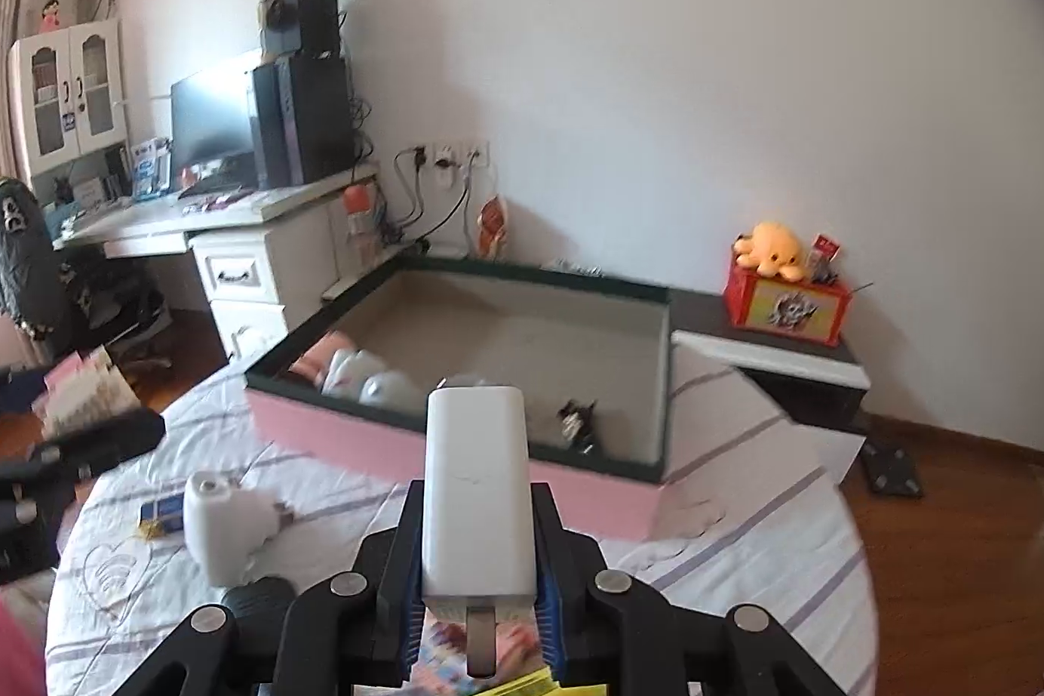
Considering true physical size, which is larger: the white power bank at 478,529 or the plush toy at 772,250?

the plush toy

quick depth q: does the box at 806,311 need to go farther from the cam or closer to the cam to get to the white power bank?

closer

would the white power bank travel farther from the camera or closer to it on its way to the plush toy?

farther

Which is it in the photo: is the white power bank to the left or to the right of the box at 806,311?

left

